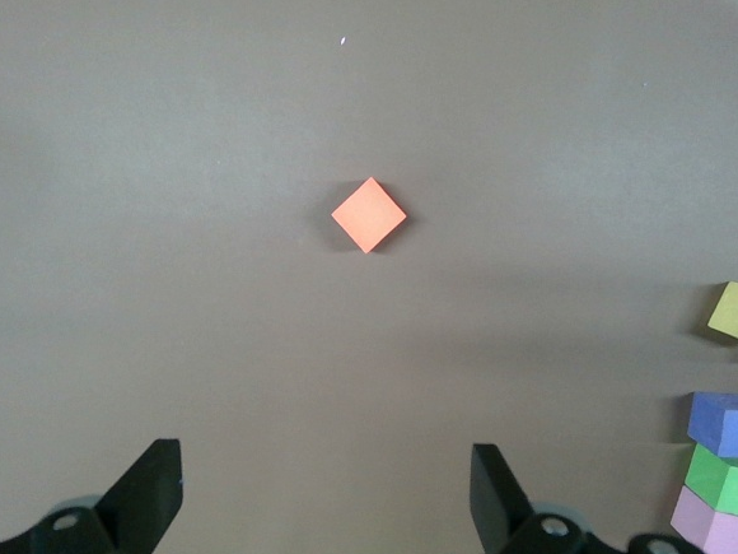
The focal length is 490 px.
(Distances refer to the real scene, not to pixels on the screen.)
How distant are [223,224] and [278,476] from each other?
0.344m

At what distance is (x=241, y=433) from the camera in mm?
651

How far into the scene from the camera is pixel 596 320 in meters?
0.631

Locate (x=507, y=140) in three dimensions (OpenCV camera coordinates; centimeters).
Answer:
(16.6, -16.4, 60.0)

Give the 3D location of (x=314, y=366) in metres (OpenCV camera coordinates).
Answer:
(-0.071, 0.116, 0.639)

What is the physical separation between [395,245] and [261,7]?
1.059 ft

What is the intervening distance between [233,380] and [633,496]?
21.99 inches

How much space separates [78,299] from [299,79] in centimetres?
39.8

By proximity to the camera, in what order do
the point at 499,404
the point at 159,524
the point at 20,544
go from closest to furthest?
the point at 20,544 < the point at 159,524 < the point at 499,404

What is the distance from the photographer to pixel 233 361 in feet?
2.092

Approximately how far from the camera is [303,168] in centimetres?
60.4

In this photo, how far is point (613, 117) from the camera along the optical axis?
59.7 cm

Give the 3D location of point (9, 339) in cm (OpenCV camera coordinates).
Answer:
(-47.4, 8.2, 63.2)

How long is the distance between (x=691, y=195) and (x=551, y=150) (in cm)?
18.2

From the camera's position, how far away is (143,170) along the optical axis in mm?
604

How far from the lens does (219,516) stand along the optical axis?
668mm

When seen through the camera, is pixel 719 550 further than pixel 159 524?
Yes

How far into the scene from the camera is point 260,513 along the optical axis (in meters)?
0.668

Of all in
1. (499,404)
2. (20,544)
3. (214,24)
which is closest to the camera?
(20,544)

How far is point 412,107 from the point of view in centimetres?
59.4

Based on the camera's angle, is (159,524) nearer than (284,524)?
Yes

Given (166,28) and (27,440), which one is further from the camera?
(27,440)

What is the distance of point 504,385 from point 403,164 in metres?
0.310
